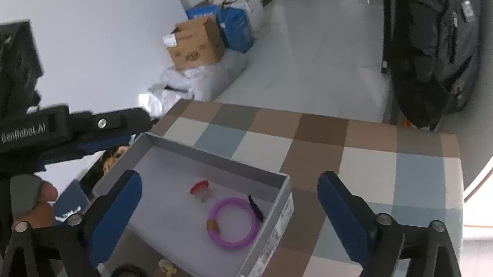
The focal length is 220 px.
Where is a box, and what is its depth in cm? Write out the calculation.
Pixel: (193, 44)
Edges: (168, 52), (220, 35)
Apparent size = sqrt((220 - 168)**2 + (52 - 35)**2) = 55 px
Real size ~ 29.3 cm
Distance from the camera = focal length * real size / apparent size = 220 * 29.3 / 55 = 117.2 cm
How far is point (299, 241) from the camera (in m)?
0.163
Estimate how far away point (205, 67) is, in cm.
113.9
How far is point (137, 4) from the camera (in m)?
0.993
